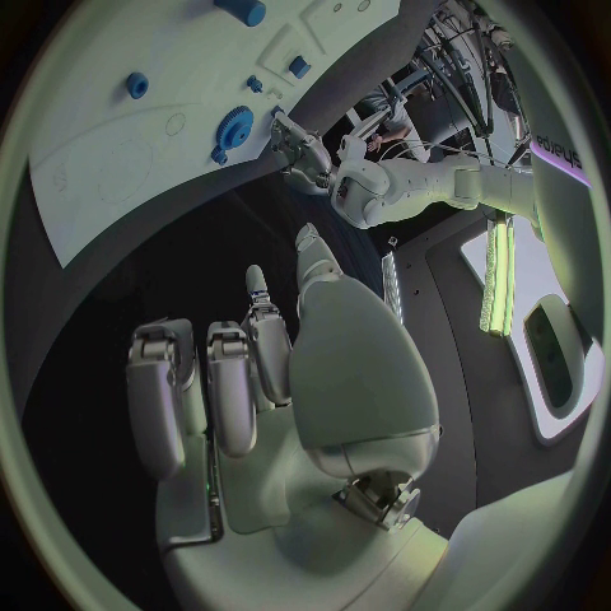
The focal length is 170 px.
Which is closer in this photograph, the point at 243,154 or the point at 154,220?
the point at 154,220

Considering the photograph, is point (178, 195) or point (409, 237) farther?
point (409, 237)

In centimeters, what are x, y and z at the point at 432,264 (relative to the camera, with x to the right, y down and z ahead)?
(178.6, -44.8, 191.8)

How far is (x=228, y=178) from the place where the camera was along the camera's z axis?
325 mm

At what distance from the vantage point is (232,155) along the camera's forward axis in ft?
0.834

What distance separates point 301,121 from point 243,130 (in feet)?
0.819

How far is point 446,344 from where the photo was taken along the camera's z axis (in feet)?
4.134

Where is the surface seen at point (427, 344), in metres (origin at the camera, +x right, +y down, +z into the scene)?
(1.247, 0.312, 1.417)

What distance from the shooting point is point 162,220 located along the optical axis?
219mm

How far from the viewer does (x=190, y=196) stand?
0.249 m

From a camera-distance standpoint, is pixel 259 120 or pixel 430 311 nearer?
pixel 259 120

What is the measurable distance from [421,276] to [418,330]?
0.725 metres

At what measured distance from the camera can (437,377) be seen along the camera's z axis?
116.8cm

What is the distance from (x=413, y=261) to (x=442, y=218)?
974 millimetres

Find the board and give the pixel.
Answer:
(115,129)

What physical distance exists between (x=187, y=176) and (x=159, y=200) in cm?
5.1

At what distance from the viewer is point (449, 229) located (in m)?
1.973

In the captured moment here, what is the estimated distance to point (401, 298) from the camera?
2.019m
